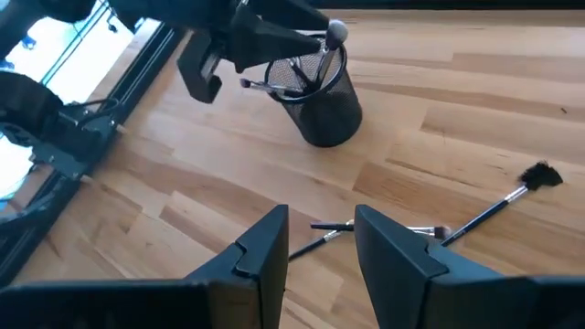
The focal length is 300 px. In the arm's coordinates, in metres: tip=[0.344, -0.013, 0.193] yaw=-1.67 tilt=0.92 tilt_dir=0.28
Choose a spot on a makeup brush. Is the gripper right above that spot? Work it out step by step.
Makeup brush: at (541, 175)
Spot straight below the gripper: (407, 277)
Error right in the picture ≈ 0.127 m
Error up in the picture ≈ 0.079 m
Picture right, in the arm's axes = (cos(yaw), sin(yaw)) = (cos(-1.67), sin(-1.67)) = (-0.099, -0.995)
Picture up, in the arm's axes = (-sin(yaw), cos(yaw)) = (0.995, -0.099)
Move = error right × picture right + error up × picture up = 0.127 × (-0.099, -0.995) + 0.079 × (0.995, -0.099) = (0.066, -0.134) m
Goal = tip + move = (0.344, -0.013) + (0.066, -0.134) = (0.410, -0.147) m
Distance to move = √(0.066² + (-0.134)²) = 0.149 m
Lined up (within 0.02 m)? 0.149 ≥ 0.02, so no
